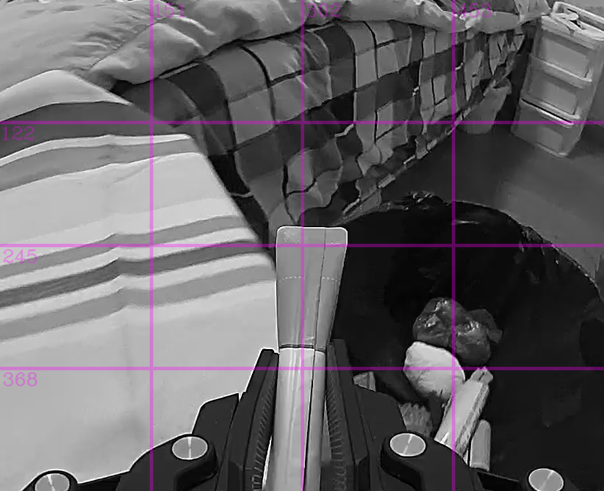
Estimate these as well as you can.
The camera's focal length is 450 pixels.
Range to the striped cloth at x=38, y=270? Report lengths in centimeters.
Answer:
Close to 19.8 cm.
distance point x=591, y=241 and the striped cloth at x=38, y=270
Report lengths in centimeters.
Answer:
It comes to 143.0 cm.
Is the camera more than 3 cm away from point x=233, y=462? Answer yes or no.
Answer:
yes
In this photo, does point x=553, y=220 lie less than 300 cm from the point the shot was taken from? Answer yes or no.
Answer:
yes
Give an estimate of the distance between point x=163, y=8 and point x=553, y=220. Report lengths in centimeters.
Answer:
~128.4 cm
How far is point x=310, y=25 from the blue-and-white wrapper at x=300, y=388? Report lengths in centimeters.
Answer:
That's roughly 58.3 cm.
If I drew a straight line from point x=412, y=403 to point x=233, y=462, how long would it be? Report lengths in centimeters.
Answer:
Straight line: 29.0 cm.
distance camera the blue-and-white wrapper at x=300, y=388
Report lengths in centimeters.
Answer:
I'd estimate 10.6 cm.
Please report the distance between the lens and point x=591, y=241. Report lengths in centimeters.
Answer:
Approximately 119.2 cm.
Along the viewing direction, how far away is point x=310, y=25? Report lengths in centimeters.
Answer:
I'd estimate 57.8 cm.
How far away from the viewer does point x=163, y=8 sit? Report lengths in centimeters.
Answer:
Point x=163, y=8 sits about 40.1 cm away.
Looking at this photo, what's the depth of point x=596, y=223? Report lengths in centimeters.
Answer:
125.9 cm or so.
